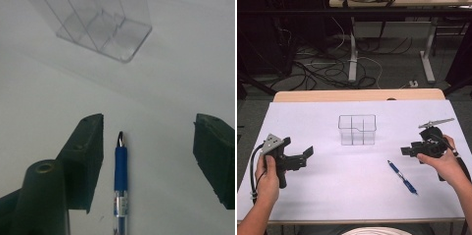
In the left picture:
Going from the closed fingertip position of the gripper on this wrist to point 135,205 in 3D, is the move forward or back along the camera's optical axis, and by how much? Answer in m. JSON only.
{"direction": "forward", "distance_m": 0.071}

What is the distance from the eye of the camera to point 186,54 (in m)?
0.222

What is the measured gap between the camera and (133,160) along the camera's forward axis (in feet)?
0.649

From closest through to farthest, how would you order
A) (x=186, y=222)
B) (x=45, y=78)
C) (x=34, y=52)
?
1. (x=186, y=222)
2. (x=45, y=78)
3. (x=34, y=52)

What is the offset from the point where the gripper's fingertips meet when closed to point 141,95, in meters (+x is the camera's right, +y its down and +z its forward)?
(0.010, -0.029, 0.109)

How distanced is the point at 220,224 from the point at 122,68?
17.7 centimetres

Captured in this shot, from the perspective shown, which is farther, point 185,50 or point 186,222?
point 185,50

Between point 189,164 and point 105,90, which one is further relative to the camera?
point 105,90

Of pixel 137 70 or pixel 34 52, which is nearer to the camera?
pixel 137 70

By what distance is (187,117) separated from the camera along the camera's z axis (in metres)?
0.197

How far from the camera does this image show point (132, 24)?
0.259m

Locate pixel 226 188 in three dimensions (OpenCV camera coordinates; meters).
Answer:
(0.038, 0.024, 0.071)

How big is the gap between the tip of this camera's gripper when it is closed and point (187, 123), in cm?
9.7

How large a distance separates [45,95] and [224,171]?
0.759 ft

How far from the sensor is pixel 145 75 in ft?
0.750

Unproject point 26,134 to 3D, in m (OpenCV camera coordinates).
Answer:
(-0.104, 0.019, 0.248)

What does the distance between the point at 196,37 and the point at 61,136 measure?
18.1 cm

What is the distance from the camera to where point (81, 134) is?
0.273 feet

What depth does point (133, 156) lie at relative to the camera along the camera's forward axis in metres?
0.199

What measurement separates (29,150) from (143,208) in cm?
13.9

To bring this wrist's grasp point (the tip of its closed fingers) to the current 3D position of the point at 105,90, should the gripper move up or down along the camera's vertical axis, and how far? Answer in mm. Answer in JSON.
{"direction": "up", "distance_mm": 36}

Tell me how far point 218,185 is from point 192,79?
0.153 meters

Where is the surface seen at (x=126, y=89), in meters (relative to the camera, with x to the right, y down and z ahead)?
(0.010, -0.030, 0.229)

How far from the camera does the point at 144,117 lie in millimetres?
210

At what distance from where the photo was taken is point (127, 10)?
0.249 meters

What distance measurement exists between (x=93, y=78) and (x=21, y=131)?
0.104 meters

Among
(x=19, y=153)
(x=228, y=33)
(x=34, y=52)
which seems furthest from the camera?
(x=34, y=52)
